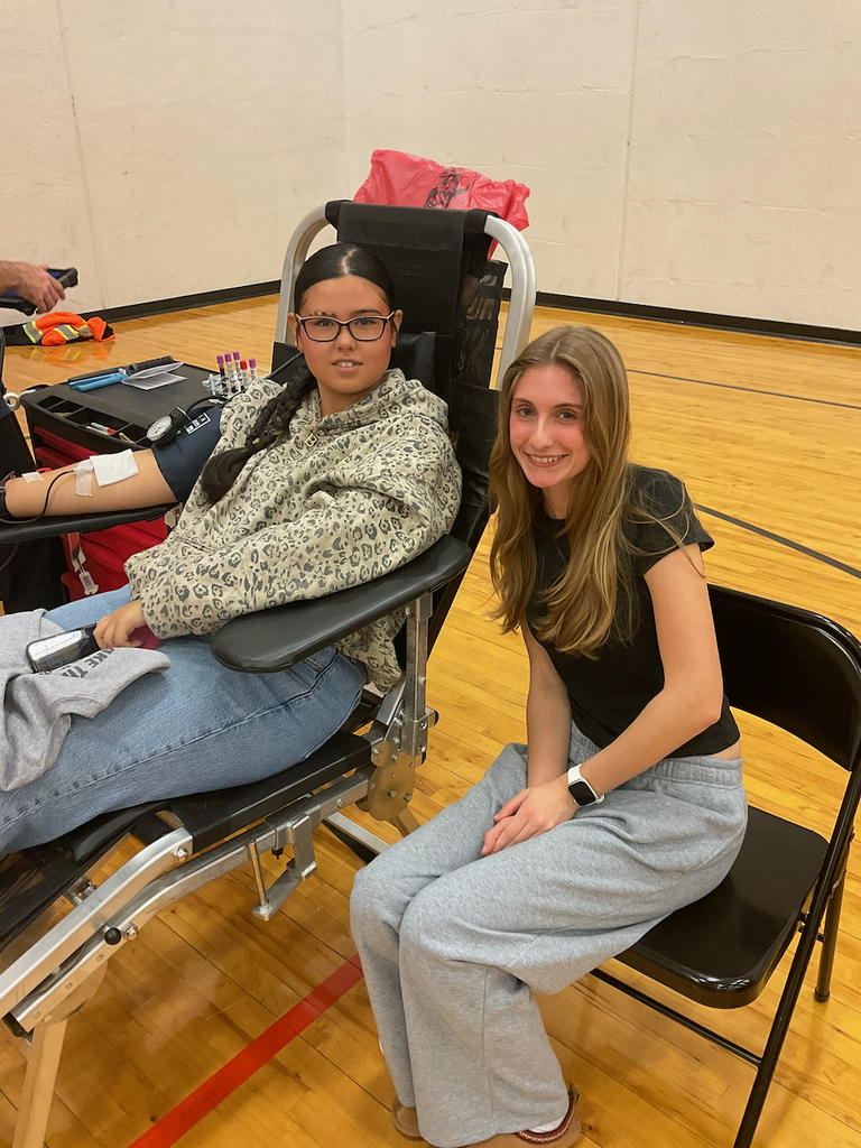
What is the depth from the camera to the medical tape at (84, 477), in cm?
151.5
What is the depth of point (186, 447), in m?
1.536
